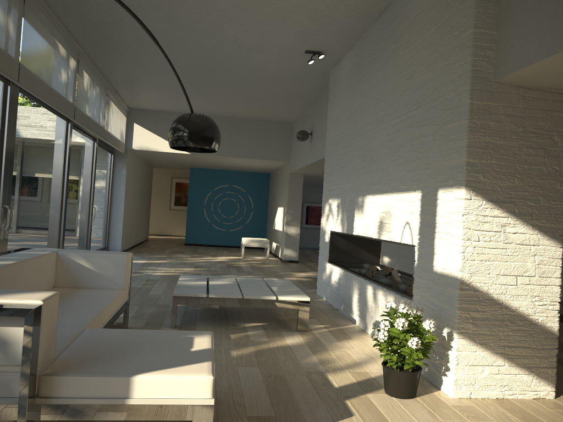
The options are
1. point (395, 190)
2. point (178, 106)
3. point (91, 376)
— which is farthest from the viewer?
point (178, 106)

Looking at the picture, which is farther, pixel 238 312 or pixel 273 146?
pixel 273 146

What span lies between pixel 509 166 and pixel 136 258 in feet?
25.9

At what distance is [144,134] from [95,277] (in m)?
6.84

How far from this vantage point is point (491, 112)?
119 inches

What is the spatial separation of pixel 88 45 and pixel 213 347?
17.0 ft

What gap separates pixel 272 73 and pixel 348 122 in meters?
1.87

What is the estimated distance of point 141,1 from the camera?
15.7 ft

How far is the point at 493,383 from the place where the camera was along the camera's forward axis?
300 centimetres

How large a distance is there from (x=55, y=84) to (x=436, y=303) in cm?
469

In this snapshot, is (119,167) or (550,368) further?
(119,167)

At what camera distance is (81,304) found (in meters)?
3.23

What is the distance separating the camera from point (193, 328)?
428 centimetres

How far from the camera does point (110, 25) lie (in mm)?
5498

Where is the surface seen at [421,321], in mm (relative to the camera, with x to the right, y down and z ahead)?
(857, 717, 2987)

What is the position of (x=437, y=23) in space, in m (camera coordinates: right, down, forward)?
(1.12, -1.30, 3.48)

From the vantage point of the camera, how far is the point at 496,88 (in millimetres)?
3020

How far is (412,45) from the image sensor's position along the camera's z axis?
12.8ft

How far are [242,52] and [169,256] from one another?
17.9ft

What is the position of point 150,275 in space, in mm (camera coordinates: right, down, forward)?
(-1975, 1068, 7344)

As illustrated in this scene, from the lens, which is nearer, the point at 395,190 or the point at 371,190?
the point at 395,190

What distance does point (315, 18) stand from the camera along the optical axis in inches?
194

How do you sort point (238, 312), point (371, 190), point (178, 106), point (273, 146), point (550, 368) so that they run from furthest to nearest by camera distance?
point (273, 146), point (178, 106), point (238, 312), point (371, 190), point (550, 368)
